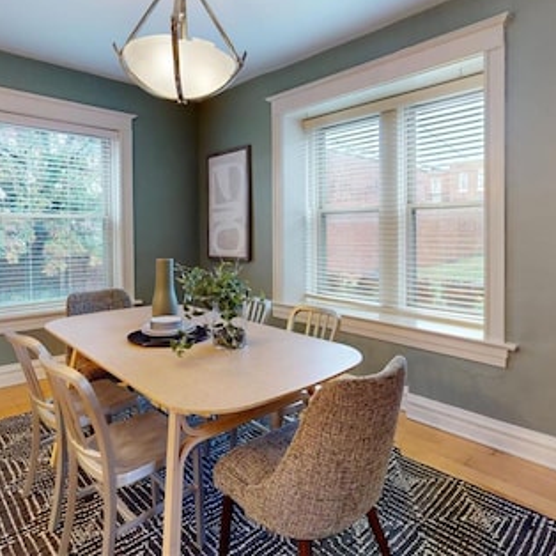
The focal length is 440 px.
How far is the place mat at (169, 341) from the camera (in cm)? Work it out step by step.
Opposite edges: (127, 340), (208, 334)
Actual size ≈ 37.1 cm
Size in the image = √((208 - 127)² + (340 - 334)²) = 81 px
Depth = focal length × actual size / size in the image = 440 × 37.1 / 81 = 201.5 cm
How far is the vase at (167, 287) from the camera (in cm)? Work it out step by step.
Opposite edges: (165, 258), (165, 316)
Actual size ≈ 29.9 cm
Size in the image = 316 - 258 = 58 px
Depth = focal length × actual size / size in the image = 440 × 29.9 / 58 = 226.8 cm
